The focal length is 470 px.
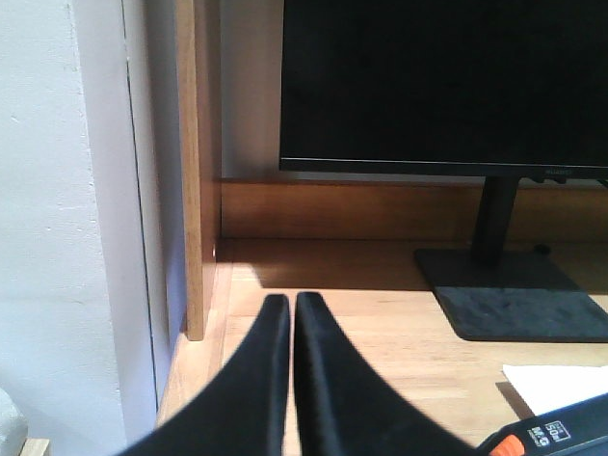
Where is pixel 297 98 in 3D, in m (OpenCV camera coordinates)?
(-0.006, -0.119, 0.431)

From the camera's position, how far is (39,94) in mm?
342

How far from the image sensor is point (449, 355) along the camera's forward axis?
0.46 metres

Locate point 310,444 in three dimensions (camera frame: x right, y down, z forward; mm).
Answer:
(1, 32, 71)

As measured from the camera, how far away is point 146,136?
0.50m

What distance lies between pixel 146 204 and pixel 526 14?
40.9 centimetres

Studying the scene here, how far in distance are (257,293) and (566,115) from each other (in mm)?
361

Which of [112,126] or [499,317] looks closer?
[112,126]

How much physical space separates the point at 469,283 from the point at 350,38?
1.050 feet

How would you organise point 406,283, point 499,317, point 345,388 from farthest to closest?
point 406,283, point 499,317, point 345,388

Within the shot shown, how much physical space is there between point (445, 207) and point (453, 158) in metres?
0.21

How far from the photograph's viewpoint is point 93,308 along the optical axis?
0.42 m

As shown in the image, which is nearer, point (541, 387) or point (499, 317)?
point (541, 387)

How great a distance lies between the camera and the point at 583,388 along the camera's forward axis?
41.4 cm

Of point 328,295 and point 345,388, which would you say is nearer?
point 345,388

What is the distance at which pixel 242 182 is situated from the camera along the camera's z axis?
2.085 ft

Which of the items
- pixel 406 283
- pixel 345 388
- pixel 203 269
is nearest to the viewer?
pixel 345 388

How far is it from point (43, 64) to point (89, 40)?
0.04m

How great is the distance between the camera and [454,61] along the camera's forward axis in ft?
1.39

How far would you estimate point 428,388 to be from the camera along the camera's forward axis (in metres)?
0.42

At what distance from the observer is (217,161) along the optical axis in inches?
22.58

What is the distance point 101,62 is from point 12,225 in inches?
5.92

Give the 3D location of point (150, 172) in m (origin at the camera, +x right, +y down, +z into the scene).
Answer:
(-0.167, -0.061, 0.512)
